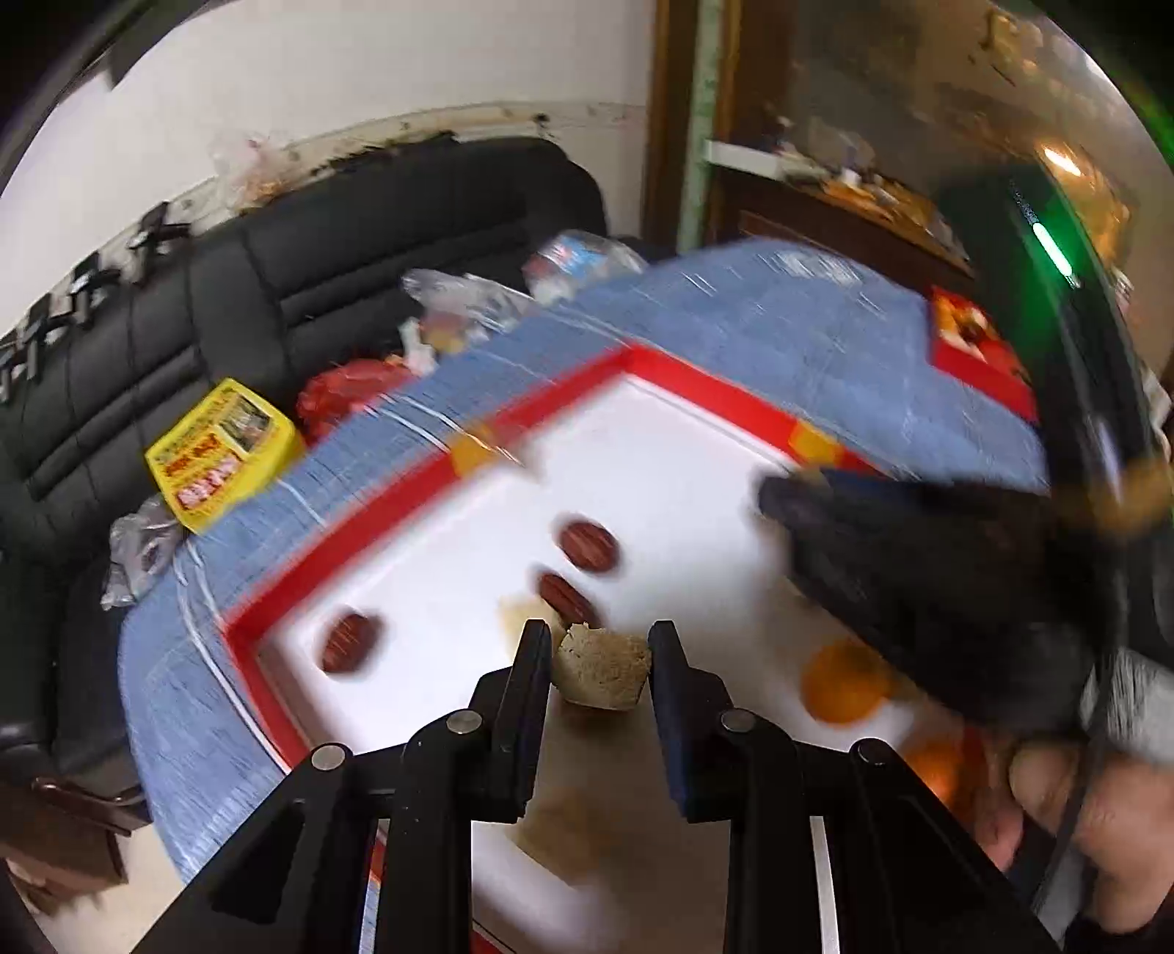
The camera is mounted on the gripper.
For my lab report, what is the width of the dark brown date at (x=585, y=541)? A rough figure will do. ~1 in
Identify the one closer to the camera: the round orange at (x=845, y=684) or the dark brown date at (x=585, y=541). The round orange
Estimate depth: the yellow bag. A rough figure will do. ~21 in
